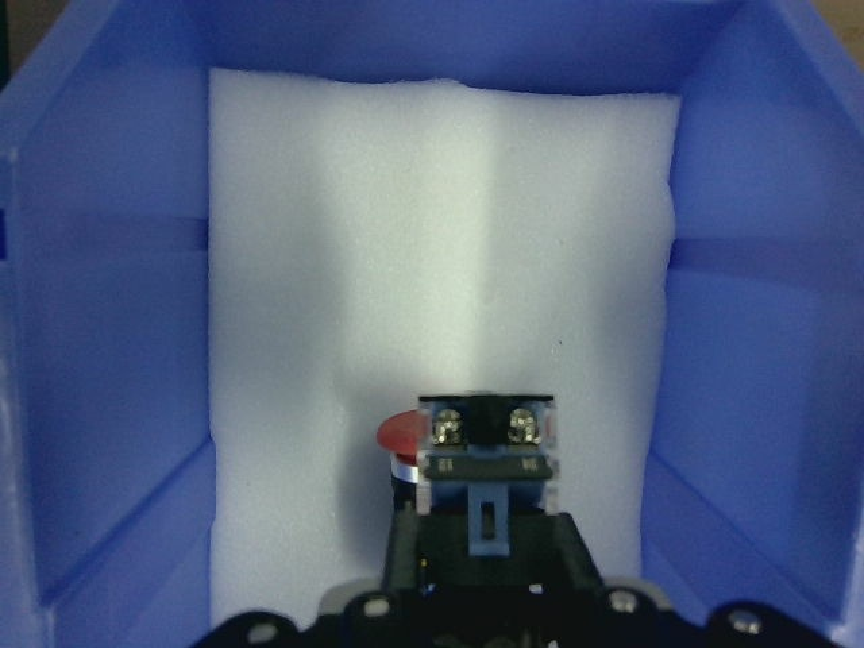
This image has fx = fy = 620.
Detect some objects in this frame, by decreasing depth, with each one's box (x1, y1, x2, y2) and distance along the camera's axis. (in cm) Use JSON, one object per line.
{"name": "white foam sheet", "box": [209, 69, 679, 625], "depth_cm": 24.3}
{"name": "blue plastic bin", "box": [0, 0, 864, 648], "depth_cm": 18.8}

